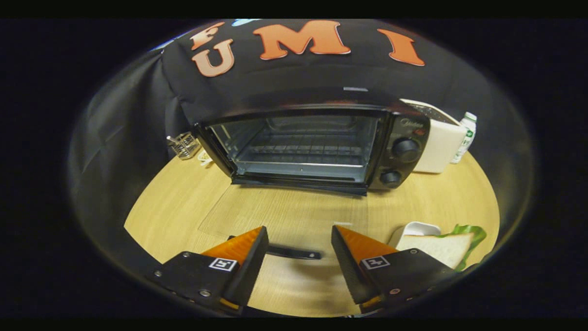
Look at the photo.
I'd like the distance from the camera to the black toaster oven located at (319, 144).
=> Roughly 392 millimetres.
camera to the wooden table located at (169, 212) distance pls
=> Approximately 370 millimetres.
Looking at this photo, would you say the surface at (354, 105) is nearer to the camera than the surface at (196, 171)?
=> Yes
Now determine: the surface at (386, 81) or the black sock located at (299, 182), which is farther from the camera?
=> There isn't a black sock in this view.
